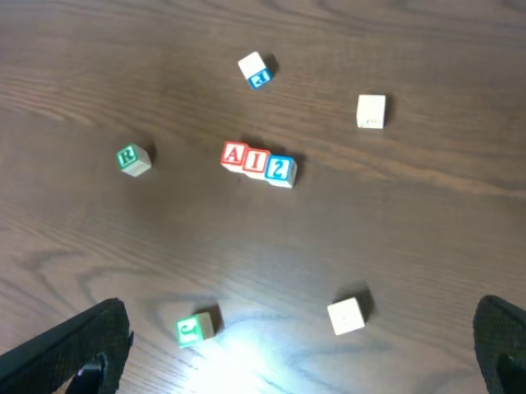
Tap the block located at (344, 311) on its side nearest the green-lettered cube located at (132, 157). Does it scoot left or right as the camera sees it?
Right
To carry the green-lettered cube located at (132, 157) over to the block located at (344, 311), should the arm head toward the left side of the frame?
No
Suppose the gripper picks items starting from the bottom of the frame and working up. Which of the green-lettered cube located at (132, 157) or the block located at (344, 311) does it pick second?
The green-lettered cube
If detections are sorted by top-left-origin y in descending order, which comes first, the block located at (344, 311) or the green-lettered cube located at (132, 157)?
The block
